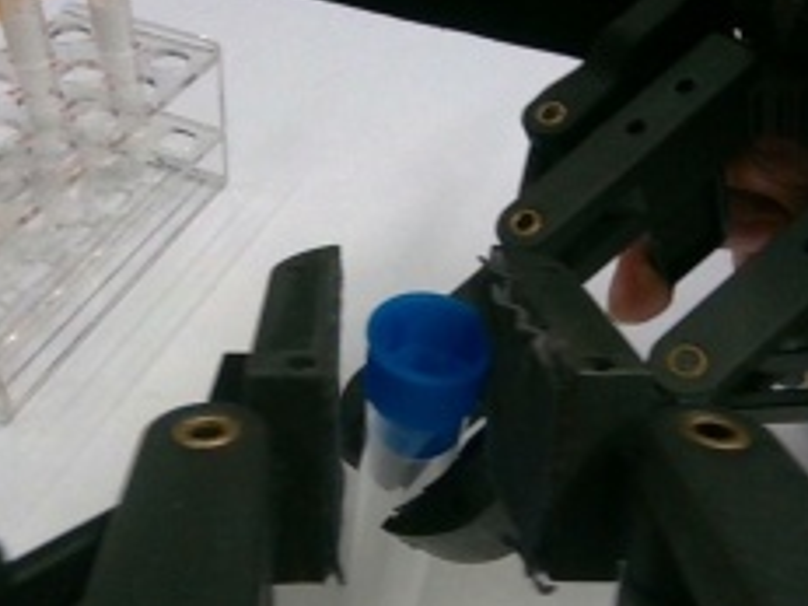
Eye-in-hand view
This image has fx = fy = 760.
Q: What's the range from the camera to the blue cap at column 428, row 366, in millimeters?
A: About 101 millimeters.
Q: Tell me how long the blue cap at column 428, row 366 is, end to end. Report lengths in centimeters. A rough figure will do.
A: around 2 centimeters
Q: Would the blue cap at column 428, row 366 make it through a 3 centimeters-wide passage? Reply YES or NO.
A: YES
